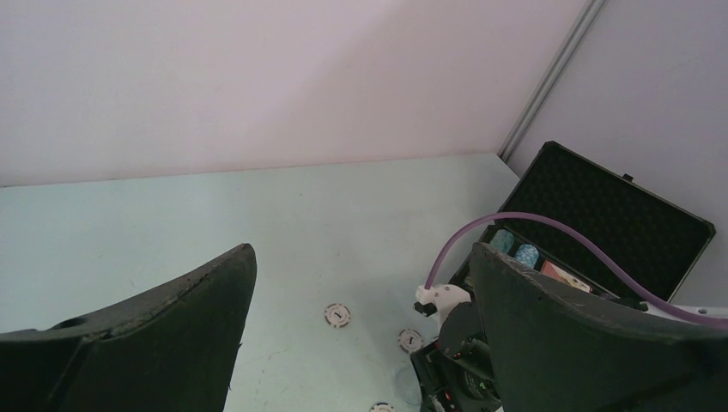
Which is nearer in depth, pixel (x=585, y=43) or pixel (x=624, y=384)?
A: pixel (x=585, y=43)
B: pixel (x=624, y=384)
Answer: B
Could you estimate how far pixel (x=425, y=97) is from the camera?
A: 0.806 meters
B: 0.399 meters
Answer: A
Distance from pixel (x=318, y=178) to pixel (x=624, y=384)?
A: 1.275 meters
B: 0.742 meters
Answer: B
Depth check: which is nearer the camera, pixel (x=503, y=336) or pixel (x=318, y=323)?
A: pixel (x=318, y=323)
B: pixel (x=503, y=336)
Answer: B
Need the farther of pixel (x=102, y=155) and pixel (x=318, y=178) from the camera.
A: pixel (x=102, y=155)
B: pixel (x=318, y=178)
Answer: B
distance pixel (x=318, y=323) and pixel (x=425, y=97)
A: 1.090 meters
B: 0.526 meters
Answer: B
